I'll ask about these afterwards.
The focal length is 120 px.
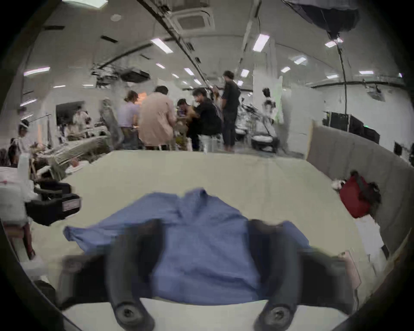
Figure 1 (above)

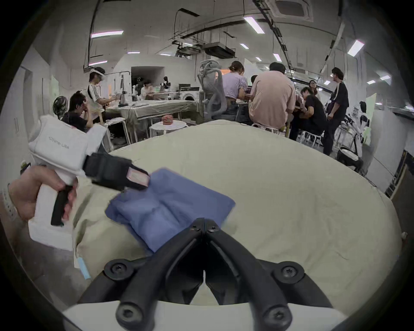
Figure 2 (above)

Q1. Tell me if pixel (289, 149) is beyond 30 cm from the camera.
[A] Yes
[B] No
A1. [A]

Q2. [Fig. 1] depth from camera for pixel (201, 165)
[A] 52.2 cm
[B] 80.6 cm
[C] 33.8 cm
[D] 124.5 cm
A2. [B]

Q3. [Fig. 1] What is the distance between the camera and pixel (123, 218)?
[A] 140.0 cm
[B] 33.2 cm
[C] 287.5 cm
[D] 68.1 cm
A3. [B]

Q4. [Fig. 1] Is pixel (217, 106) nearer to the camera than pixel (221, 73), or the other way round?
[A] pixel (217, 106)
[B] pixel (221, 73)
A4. [A]

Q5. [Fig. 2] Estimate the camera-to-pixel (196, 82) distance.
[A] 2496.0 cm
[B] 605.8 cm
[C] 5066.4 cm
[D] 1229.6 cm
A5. [B]

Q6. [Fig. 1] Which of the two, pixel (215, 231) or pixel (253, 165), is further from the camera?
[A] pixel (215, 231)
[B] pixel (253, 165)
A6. [B]

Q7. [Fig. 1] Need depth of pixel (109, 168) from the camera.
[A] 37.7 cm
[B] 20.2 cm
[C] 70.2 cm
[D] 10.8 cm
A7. [C]

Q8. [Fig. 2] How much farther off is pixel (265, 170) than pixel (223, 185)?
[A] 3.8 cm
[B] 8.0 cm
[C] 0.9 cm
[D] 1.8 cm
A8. [B]

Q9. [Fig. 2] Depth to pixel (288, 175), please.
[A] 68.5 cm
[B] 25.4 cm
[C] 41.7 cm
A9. [C]

